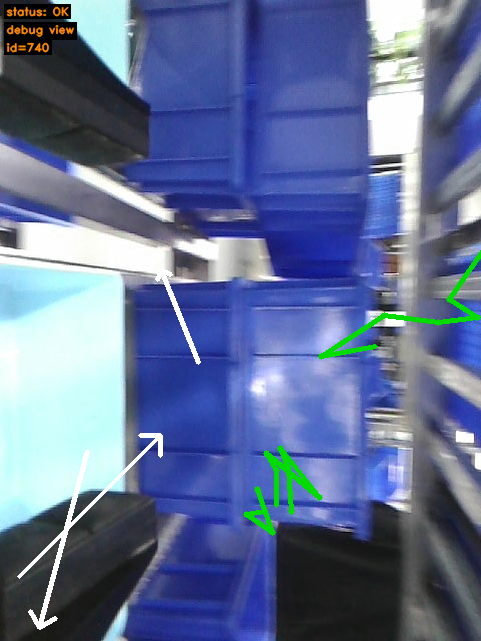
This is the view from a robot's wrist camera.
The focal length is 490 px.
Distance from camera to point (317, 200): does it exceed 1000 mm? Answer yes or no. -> No
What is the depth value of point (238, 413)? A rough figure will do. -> About 674 mm
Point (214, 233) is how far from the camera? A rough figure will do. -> About 963 mm
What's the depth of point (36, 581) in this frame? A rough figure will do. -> About 82 mm
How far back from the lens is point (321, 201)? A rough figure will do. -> About 695 mm
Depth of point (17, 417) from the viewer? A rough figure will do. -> About 434 mm
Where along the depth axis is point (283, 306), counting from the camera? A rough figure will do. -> About 669 mm
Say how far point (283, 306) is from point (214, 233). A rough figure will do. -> About 350 mm
